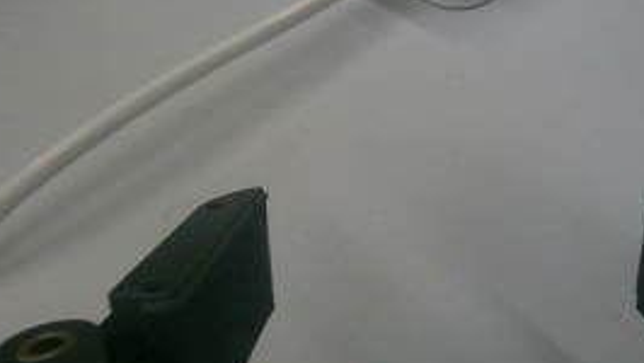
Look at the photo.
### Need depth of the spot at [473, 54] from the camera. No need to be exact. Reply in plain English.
Around 0.18 metres.

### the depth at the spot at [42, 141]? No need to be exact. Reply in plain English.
Estimated at 0.21 metres.

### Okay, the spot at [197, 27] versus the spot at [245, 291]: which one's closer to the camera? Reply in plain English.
The closer one is the spot at [245, 291].

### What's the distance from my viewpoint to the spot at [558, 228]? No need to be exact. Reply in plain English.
I'd estimate 0.14 metres.

